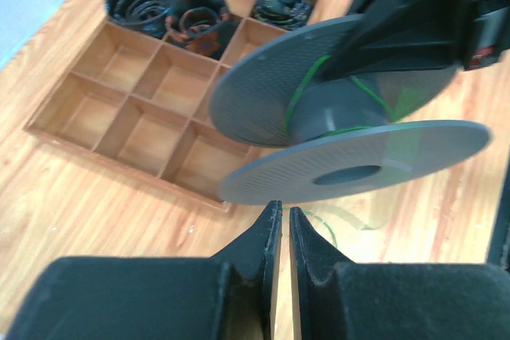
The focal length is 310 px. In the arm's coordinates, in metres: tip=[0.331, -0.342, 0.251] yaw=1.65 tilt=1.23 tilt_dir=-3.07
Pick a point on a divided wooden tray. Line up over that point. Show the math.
Divided wooden tray: pixel (121, 112)
Going straight down, the gripper lands at: (282, 257)
Error right in the image ≈ -0.203 m
Error up in the image ≈ 0.162 m
Image right, in the arm's axes = (cos(yaw), sin(yaw)) = (cos(1.65), sin(1.65)) = (-0.079, 0.997)
Image up, in the arm's axes = (-sin(yaw), cos(yaw)) = (-0.997, -0.079)
Move = error right × image right + error up × image up = -0.203 × (-0.079, 0.997) + 0.162 × (-0.997, -0.079) = (-0.145, -0.215) m
Goal = tip + move = (0.331, -0.342) + (-0.145, -0.215) = (0.186, -0.557) m
Distance to move = √((-0.145)² + (-0.215)²) = 0.259 m
Lined up already (within 0.02 m)? 0.259 ≥ 0.02, so no
